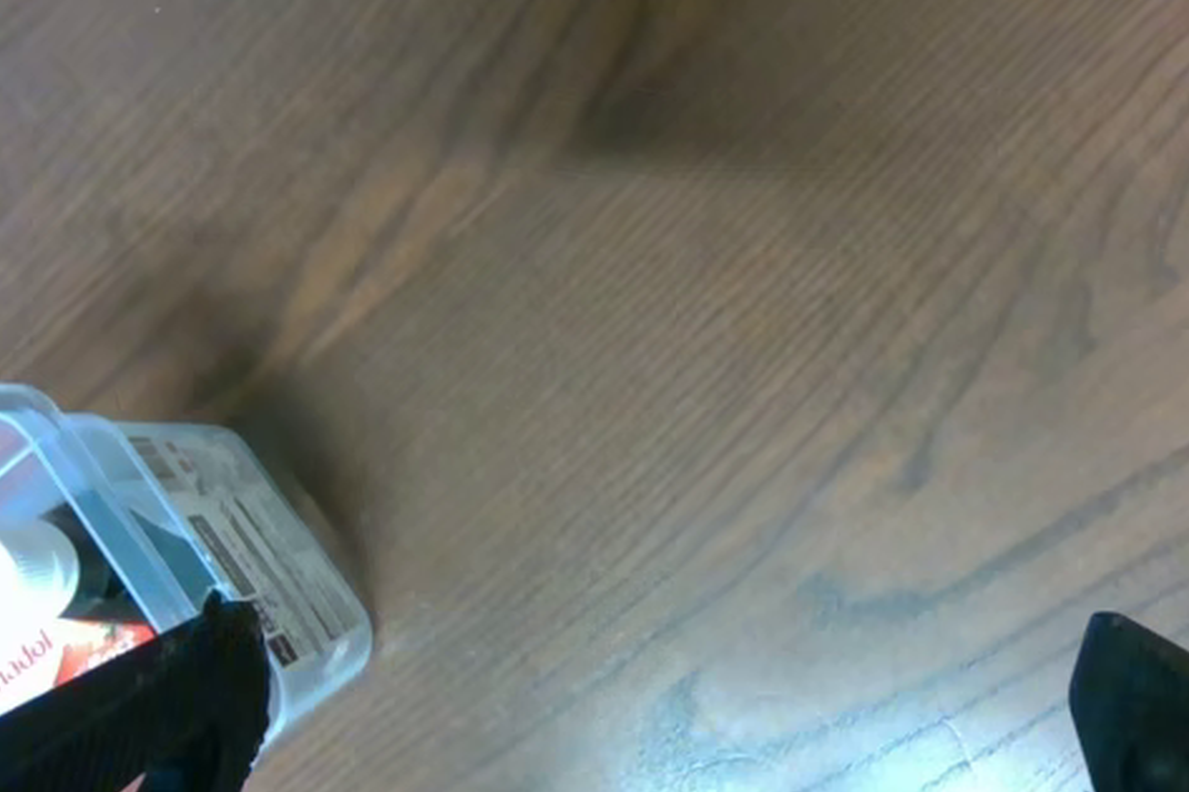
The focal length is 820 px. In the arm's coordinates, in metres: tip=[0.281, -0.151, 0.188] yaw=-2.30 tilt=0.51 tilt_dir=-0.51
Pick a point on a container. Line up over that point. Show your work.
Container: at (18, 489)
Spot straight below the gripper: (737, 515)
Gap right in the picture: about -0.208 m
Gap up in the picture: about 0.010 m
Picture right, in the arm's axes = (cos(yaw), sin(yaw)) = (cos(-2.30), sin(-2.30)) = (-0.666, -0.746)
Picture up, in the arm's axes = (-sin(yaw), cos(yaw)) = (0.746, -0.666)
Move = gap right * picture right + gap up * picture up = -0.208 * (-0.666, -0.746) + 0.010 * (0.746, -0.666) = (0.146, 0.149) m
Target = tip + move = (0.281, -0.151) + (0.146, 0.149) = (0.427, -0.002) m
Length of the move = sqrt(0.146^2 + 0.149^2) = 0.209 m
Already lined up (within 0.02 m)? 0.209 >= 0.02, so no
